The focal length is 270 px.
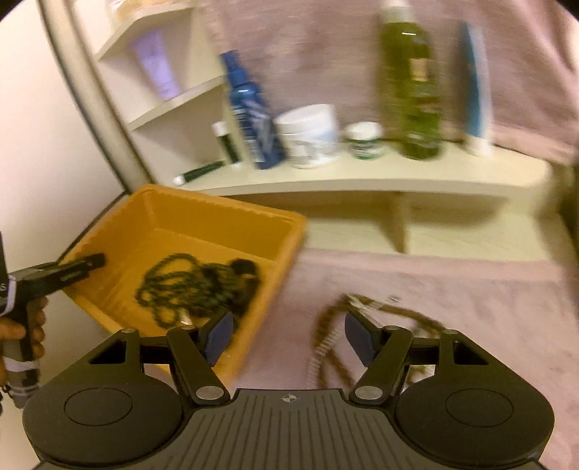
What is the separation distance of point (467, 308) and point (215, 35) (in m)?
0.420

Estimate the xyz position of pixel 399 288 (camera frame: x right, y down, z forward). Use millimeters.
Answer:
(113, 39, 255)

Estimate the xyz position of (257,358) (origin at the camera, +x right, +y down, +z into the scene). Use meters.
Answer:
(-0.030, 0.107, 0.249)

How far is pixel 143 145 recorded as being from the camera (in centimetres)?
34.3

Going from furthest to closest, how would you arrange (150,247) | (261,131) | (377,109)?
1. (150,247)
2. (261,131)
3. (377,109)

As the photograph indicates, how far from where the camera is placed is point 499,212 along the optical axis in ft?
0.910

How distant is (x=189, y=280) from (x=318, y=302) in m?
0.151

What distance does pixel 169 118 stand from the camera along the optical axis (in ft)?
1.225

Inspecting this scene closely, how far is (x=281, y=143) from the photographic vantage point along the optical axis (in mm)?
315

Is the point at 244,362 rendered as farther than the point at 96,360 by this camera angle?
Yes

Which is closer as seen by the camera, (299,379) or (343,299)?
(299,379)

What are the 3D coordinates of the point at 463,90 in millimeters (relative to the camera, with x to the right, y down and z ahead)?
(179, -162, 196)

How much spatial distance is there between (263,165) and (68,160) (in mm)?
428

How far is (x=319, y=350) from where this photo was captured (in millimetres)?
237

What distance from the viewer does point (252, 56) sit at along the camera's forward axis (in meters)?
0.263

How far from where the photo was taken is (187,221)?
0.375m

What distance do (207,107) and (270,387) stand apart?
0.384 meters

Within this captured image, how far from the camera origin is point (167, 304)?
294 millimetres

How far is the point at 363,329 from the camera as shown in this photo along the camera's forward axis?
98 millimetres

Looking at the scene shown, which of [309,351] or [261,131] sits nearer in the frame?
[309,351]

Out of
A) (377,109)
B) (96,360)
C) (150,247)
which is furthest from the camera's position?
(150,247)

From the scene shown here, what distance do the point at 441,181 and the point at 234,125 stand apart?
287mm

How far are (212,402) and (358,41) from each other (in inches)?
12.09
